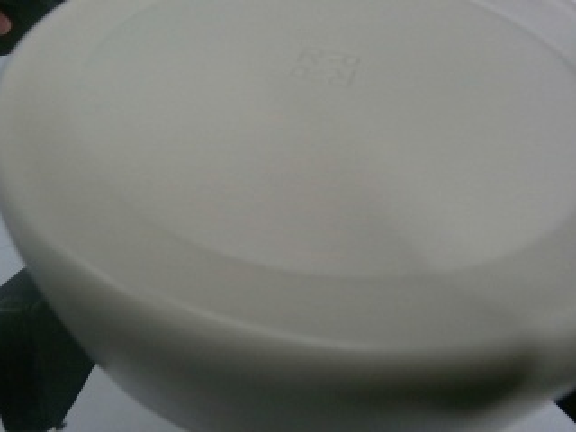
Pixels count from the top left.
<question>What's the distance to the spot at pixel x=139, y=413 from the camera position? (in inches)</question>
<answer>6.7</answer>
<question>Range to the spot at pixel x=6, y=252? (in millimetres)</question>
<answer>220</answer>
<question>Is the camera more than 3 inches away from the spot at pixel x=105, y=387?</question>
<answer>yes</answer>
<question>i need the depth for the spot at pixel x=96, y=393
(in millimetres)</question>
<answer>174</answer>
